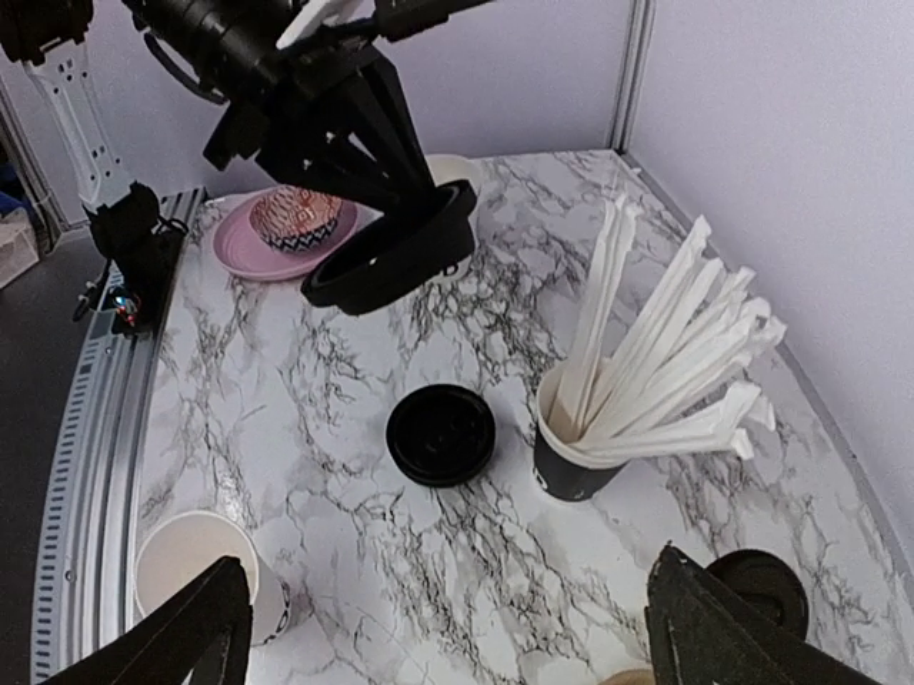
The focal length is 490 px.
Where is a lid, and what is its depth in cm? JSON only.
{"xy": [443, 427], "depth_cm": 40.2}
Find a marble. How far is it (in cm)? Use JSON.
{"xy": [483, 581], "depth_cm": 35.1}
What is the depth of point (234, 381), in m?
0.475
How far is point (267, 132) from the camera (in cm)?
19.2
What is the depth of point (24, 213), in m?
0.599
